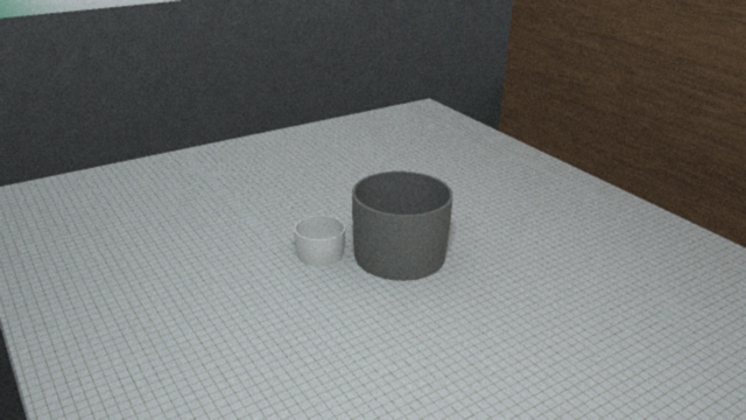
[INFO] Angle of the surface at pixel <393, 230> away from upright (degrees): 1
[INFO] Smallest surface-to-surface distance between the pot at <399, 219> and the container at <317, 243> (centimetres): 0.8
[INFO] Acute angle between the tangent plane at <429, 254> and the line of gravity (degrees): 3
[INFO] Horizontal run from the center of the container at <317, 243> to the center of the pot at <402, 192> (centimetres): 8.3
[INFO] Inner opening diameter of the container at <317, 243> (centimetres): 4.9
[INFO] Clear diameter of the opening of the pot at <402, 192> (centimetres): 9.5
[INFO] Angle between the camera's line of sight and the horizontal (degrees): 28
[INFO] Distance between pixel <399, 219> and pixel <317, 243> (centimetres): 9.2
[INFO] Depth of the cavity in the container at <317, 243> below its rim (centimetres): 3.0
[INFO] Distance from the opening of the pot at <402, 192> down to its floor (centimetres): 6.6
